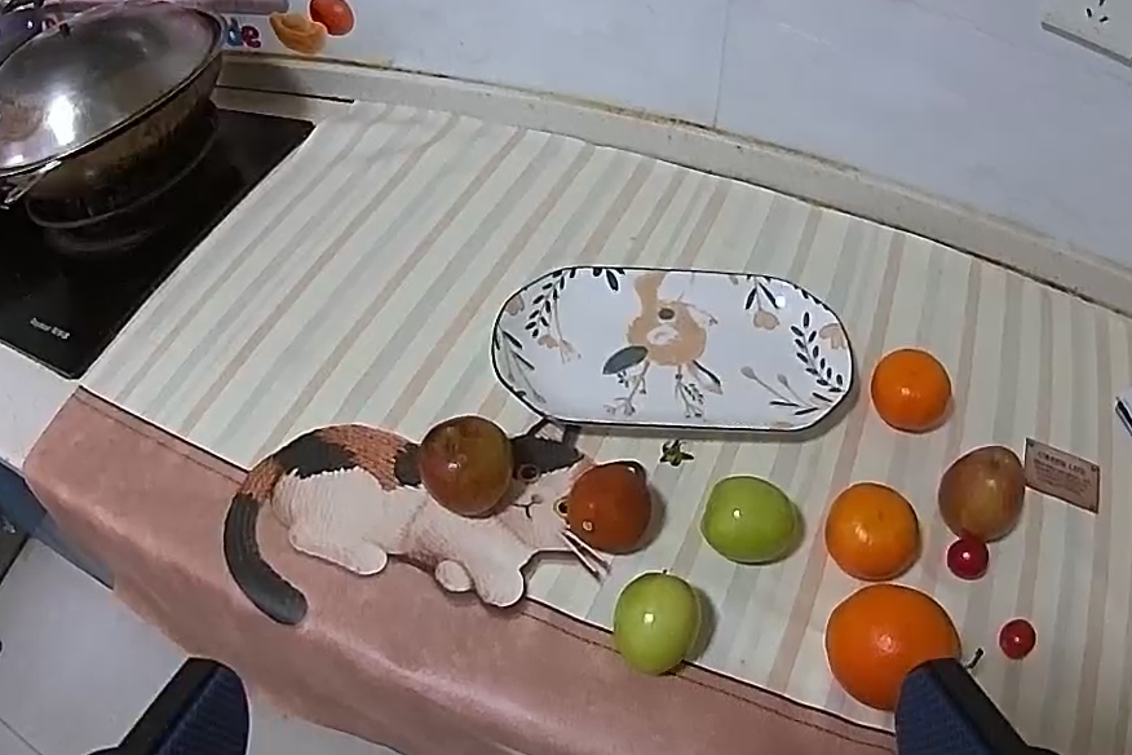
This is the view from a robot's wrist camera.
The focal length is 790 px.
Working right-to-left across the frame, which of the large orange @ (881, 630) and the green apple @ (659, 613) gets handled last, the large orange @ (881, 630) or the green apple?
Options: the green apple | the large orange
the green apple
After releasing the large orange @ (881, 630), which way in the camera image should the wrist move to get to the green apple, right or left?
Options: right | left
left
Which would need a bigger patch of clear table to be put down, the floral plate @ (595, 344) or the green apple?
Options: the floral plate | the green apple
the floral plate
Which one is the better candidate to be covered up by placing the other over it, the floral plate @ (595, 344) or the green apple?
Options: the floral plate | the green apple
the green apple
